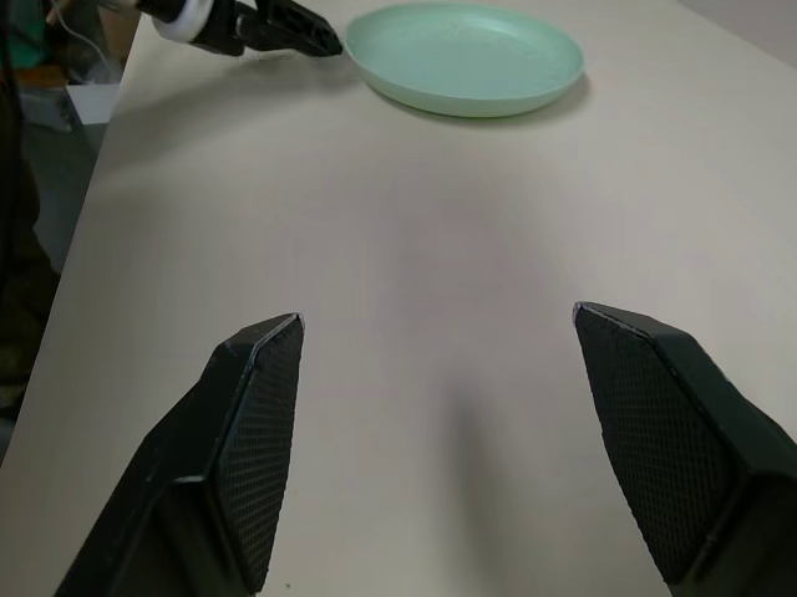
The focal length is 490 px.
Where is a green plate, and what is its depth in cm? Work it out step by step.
Pixel: (504, 59)
Opposite edges: (354, 60), (582, 60)
Size in the image = 582 − 354 = 228 px
Actual size ≈ 18.7 cm
Distance from the camera = focal length × actual size ÷ size in the image = 490 × 18.7 ÷ 228 = 40.2 cm
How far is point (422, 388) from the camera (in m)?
0.202
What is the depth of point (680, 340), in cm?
7.4
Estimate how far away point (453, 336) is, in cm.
21.9
